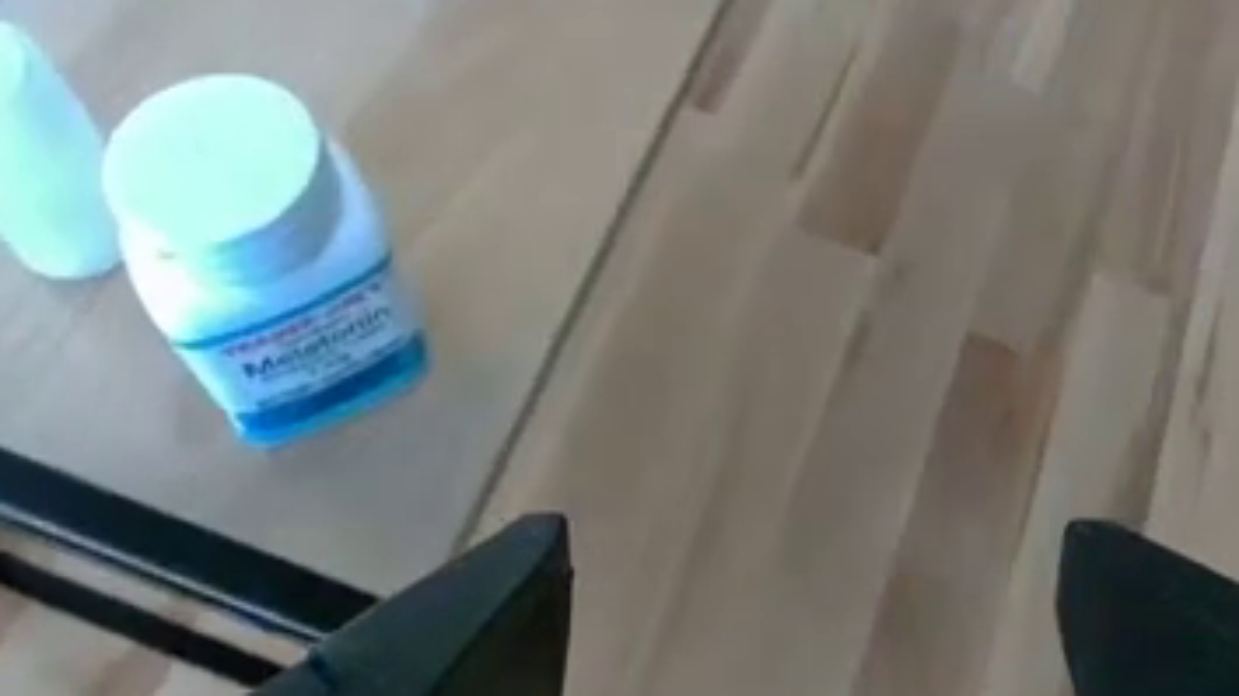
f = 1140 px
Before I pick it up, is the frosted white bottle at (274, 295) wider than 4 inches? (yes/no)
No

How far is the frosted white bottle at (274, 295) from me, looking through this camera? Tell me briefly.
Close to 8.7 inches.

